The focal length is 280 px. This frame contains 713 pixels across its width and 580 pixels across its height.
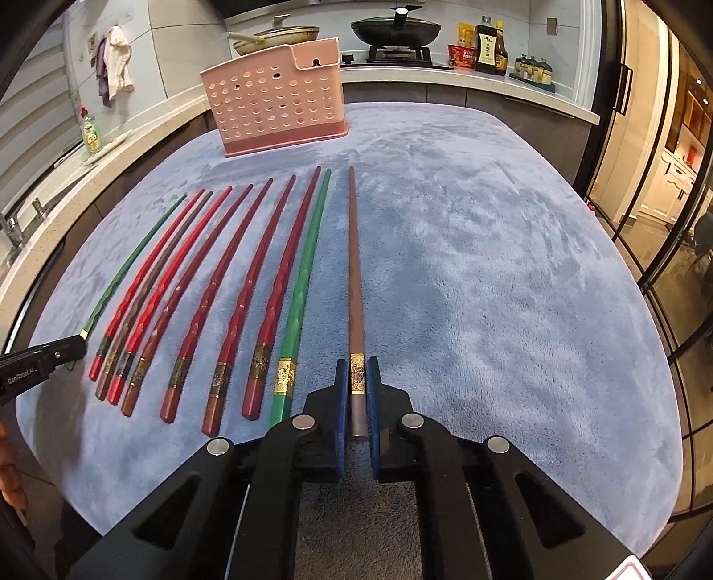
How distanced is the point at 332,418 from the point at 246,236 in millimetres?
169

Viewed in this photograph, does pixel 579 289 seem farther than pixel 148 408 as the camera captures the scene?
Yes

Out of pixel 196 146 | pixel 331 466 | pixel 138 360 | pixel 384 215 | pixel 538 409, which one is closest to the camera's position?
pixel 331 466

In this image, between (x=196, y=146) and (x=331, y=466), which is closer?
(x=331, y=466)

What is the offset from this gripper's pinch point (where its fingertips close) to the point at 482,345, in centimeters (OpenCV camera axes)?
(6.2, -1.3, 0.0)

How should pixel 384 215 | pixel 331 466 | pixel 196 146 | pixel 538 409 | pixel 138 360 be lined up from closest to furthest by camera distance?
1. pixel 331 466
2. pixel 538 409
3. pixel 138 360
4. pixel 384 215
5. pixel 196 146

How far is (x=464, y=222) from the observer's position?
0.19m

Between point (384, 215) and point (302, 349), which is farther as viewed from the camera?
point (384, 215)

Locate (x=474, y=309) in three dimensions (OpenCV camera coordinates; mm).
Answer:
(64, 5, 143)

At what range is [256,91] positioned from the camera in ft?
0.85

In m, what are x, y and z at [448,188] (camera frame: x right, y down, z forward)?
(0.079, -0.097, 0.219)

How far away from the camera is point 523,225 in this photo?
18.6 cm

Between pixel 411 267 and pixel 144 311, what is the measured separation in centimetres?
20.1

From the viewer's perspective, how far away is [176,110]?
576mm

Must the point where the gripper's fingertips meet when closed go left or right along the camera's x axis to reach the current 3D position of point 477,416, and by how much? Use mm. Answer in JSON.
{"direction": "right", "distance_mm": 53}

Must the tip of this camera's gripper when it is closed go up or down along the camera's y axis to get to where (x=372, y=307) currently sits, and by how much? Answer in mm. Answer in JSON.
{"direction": "up", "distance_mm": 32}

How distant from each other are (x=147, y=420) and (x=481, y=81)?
941mm

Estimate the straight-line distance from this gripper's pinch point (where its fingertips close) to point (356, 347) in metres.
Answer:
0.01

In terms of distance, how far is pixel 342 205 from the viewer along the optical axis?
21.4cm

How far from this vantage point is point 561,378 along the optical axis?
0.370 ft

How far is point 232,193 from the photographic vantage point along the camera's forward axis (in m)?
0.25

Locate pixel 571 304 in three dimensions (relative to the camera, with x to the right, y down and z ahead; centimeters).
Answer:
(13.6, 0.3, 13.9)

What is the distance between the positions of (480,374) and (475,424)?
2.5cm

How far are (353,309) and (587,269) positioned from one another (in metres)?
0.18

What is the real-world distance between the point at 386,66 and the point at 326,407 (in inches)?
35.74

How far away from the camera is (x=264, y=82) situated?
0.25 metres

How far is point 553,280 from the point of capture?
151mm
